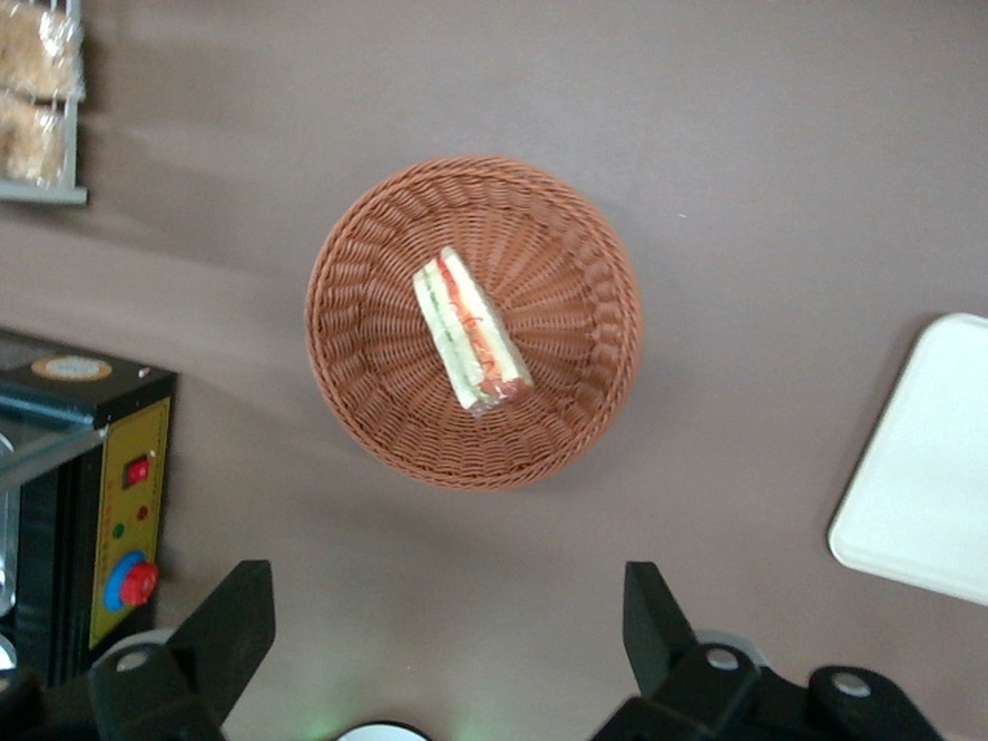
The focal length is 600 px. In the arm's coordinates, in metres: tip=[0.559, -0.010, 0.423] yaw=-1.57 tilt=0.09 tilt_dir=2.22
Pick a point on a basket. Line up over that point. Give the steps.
Basket: pixel (541, 250)
Where the gripper would land: (508, 360)
Gap right in the image: about 0.025 m
Gap up in the image: about 0.081 m
Image right, in the arm's axes = (cos(yaw), sin(yaw)) = (cos(-1.57), sin(-1.57)) = (0.001, -1.000)
Image up, in the arm's axes = (-sin(yaw), cos(yaw)) = (1.000, 0.001)
Move = gap right * image right + gap up * image up = 0.025 * (0.001, -1.000) + 0.081 * (1.000, 0.001) = (0.081, -0.025) m
Target = tip + move = (0.559, -0.010) + (0.081, -0.025) = (0.640, -0.035) m
Distance to move = sqrt(0.081^2 + (-0.025)^2) = 0.085 m
Lined up to begin with (within 0.02 m)? 0.085 >= 0.02, so no
